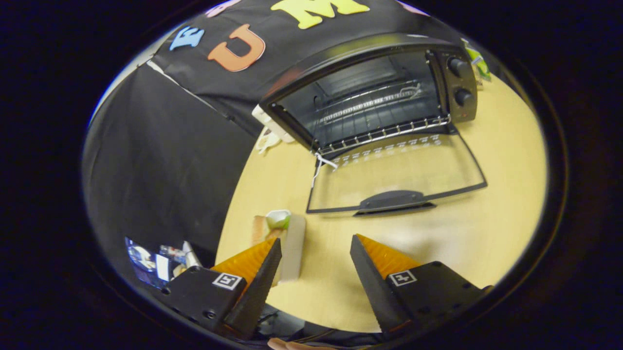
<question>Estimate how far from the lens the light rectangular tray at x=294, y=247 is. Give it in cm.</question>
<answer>22.4 centimeters.</answer>
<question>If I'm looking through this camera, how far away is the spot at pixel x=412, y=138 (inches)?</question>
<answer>9.4 inches.</answer>
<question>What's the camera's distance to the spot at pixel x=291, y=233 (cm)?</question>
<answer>22.4 centimeters.</answer>
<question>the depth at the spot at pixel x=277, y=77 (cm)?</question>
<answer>53.7 centimeters.</answer>
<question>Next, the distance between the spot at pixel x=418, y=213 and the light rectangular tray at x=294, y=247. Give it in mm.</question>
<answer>196 millimeters.</answer>
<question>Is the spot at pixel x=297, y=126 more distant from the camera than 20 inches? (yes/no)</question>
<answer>No.</answer>
